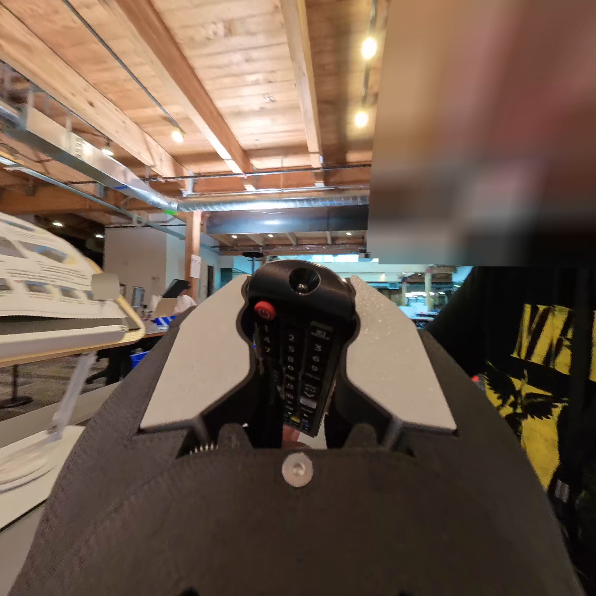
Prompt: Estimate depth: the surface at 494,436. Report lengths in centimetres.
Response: about 6 centimetres

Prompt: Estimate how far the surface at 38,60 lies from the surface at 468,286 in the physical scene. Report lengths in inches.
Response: about 156 inches

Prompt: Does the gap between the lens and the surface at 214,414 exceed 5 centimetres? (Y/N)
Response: Y

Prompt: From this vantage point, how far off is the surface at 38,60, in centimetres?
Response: about 231 centimetres

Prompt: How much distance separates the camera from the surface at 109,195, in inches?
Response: about 197 inches

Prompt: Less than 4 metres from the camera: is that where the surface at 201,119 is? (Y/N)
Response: Y

